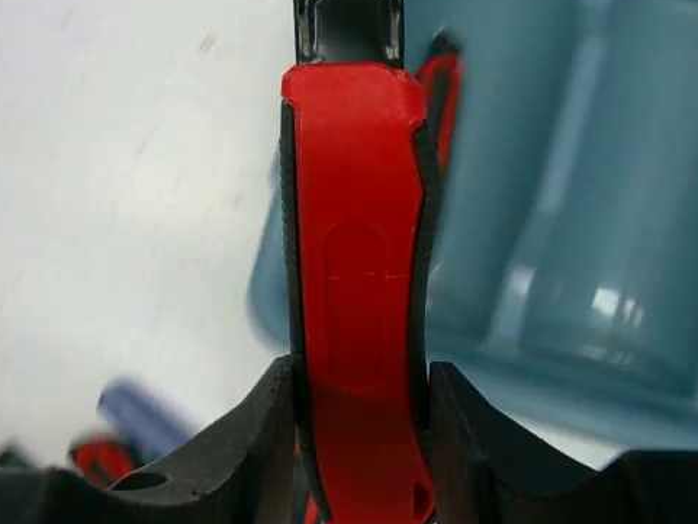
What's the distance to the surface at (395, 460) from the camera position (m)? I'd say 0.139 m.
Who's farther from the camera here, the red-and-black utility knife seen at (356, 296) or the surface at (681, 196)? The surface at (681, 196) is farther.
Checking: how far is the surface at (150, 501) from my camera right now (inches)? Around 2.5 in.
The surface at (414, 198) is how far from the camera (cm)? Approximately 10.8 cm.
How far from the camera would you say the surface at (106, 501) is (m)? It's roughly 0.042 m from the lens.
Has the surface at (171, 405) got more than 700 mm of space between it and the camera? No
